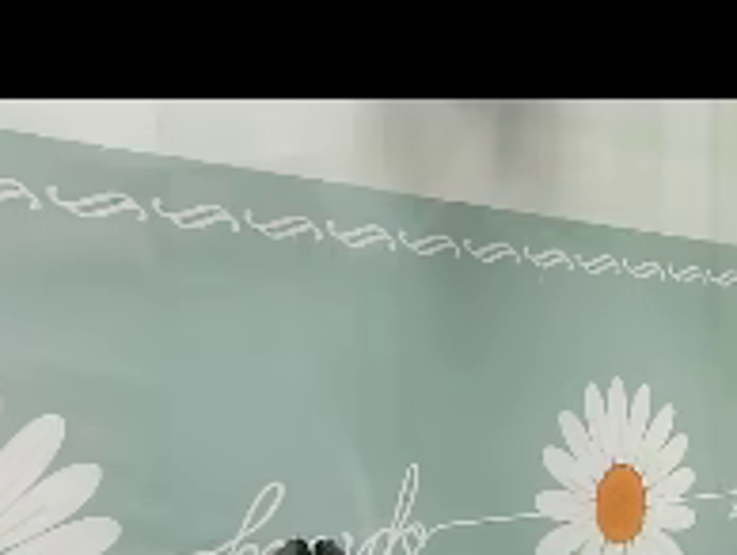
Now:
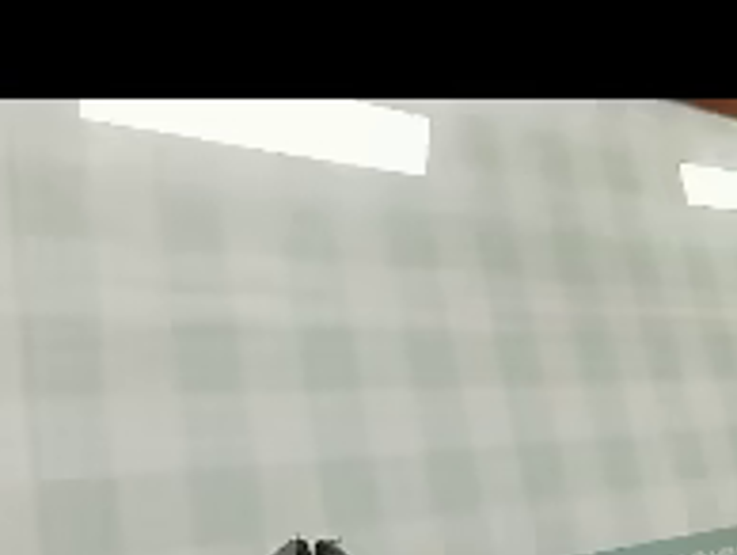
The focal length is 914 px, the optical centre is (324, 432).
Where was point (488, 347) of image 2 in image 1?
out of view
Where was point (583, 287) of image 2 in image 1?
out of view
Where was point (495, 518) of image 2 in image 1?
[653, 176]
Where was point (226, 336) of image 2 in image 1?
out of view
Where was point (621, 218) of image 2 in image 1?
out of view
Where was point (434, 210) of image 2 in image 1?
out of view
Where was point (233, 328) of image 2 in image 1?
out of view
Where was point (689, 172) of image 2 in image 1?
out of view
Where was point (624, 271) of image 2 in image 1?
out of view
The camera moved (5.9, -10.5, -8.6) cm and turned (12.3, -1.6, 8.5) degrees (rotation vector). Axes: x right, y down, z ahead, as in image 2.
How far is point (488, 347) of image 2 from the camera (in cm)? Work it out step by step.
Match in image 1: out of view, so can't triangulate
Depth by eye: about 58.1 cm
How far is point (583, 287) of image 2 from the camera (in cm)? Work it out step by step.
Match in image 1: out of view, so can't triangulate
Depth by eye: about 64.5 cm
